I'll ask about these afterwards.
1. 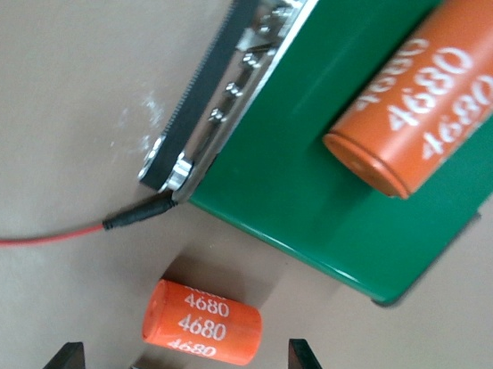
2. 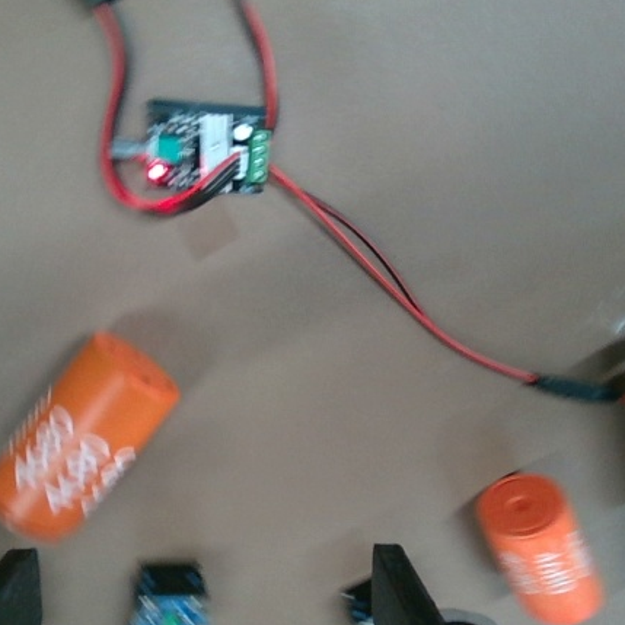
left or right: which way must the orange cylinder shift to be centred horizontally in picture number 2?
right

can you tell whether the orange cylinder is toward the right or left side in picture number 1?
right

